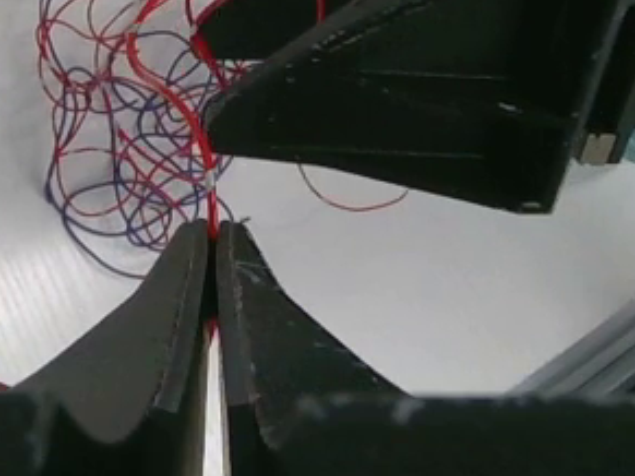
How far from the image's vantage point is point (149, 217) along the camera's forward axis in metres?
0.453

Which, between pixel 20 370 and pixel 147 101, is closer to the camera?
pixel 20 370

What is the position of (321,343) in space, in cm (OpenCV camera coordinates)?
(0.0, 1.1, 9.4)

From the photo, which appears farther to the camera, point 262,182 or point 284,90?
point 262,182

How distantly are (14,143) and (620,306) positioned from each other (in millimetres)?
430

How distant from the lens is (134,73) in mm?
451

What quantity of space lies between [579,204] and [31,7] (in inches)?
15.40

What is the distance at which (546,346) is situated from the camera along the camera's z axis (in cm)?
59.1

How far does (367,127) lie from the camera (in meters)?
0.186

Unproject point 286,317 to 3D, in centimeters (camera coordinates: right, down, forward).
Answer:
(-0.4, 0.9, 10.1)

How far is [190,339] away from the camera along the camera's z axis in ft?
0.308

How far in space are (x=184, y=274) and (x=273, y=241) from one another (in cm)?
37.5

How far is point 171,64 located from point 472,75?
0.309 metres

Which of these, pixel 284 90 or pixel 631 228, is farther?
pixel 631 228

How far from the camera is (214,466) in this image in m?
0.045

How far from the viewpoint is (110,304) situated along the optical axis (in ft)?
1.438

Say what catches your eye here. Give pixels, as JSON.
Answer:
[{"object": "red cable", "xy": [210, 175]}]

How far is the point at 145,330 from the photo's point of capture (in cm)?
9.5
